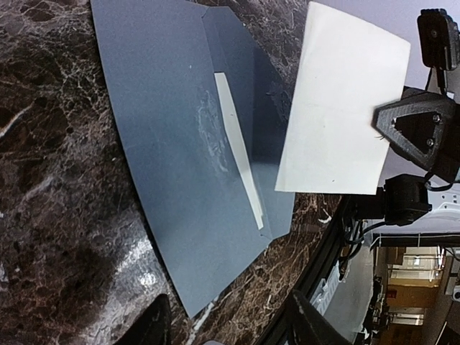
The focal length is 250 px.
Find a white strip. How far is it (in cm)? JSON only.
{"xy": [227, 106], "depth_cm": 18.4}
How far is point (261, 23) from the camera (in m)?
0.25
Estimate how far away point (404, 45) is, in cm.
13.2
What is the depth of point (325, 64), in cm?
13.6
